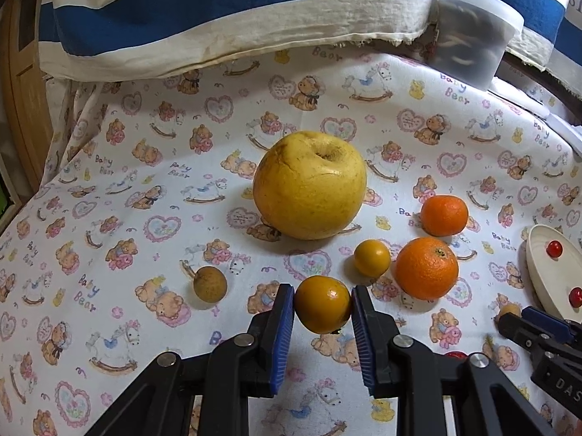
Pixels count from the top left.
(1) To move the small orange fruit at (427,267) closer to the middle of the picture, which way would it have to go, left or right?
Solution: Left.
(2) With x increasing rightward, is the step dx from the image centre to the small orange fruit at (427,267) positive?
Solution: Yes.
